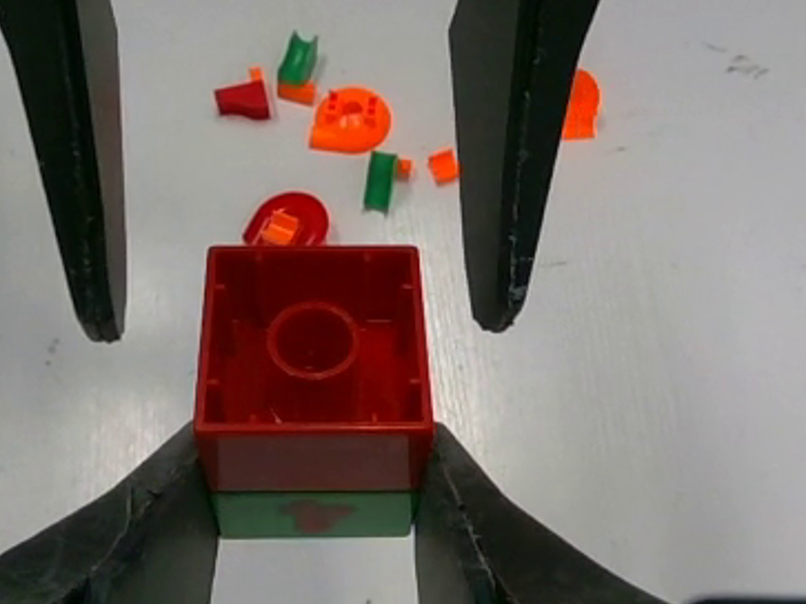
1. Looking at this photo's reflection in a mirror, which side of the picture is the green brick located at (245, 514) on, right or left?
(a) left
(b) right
b
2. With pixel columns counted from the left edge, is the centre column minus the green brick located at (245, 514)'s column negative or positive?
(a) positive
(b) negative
a
